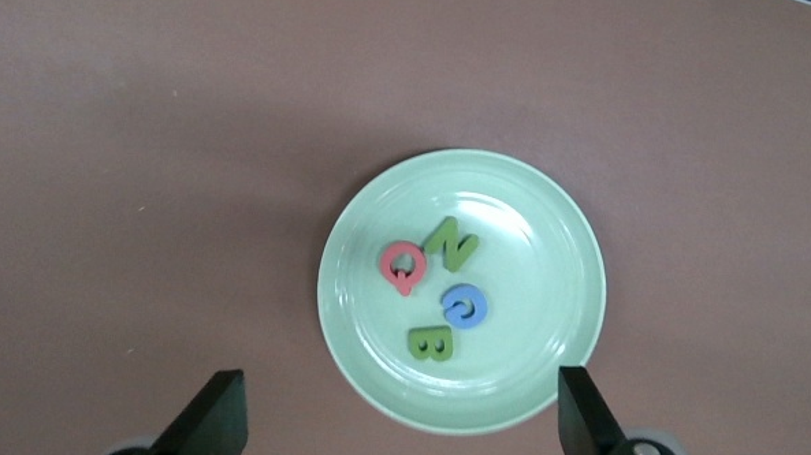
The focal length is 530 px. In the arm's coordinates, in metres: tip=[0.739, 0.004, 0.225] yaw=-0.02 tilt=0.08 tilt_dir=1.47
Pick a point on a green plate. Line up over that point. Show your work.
Green plate: at (535, 267)
Where the gripper would land: (416, 258)
Error right in the picture ≈ 0.085 m
Error up in the picture ≈ -0.008 m
Picture right, in the arm's axes = (cos(yaw), sin(yaw)) = (cos(-0.02), sin(-0.02)) = (1.000, -0.020)
Picture up, in the arm's axes = (-sin(yaw), cos(yaw)) = (0.020, 1.000)
Move = error right × picture right + error up × picture up = 0.085 × (1.000, -0.020) + (-0.008) × (0.020, 1.000) = (0.085, -0.010) m
New position = tip + move = (0.739, 0.004) + (0.085, -0.010) = (0.824, -0.006) m
Distance to move = √(0.085² + (-0.010)²) = 0.086 m
Lined up before moving (within 0.02 m)? 0.086 ≥ 0.02, so no
